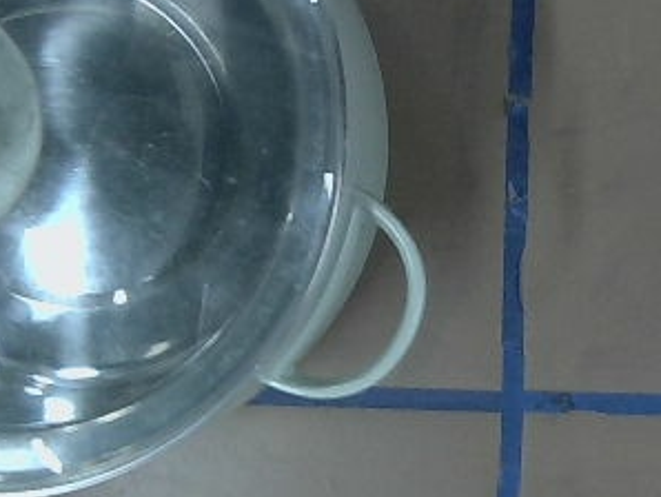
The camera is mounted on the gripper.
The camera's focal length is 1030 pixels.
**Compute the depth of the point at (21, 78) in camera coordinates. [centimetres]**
30.6 centimetres, roughly.

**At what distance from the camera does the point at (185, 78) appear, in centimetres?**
Around 38.5 centimetres.

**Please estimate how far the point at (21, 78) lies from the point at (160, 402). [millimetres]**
I'd say 110 millimetres.

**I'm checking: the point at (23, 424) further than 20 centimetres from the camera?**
yes

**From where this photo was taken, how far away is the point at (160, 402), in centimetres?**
34.4 centimetres.

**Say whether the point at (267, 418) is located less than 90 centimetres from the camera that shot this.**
yes

